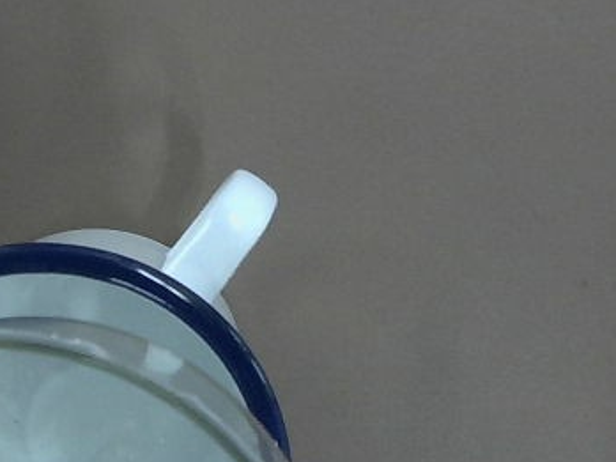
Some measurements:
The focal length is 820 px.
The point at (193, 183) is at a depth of 10.7 in.
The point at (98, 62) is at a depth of 10.4 in.
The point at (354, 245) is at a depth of 11.0 in.
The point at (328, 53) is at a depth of 10.7 in.
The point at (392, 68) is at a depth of 10.8 in.
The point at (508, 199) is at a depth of 11.2 in.
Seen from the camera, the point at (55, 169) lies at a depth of 10.4 in.
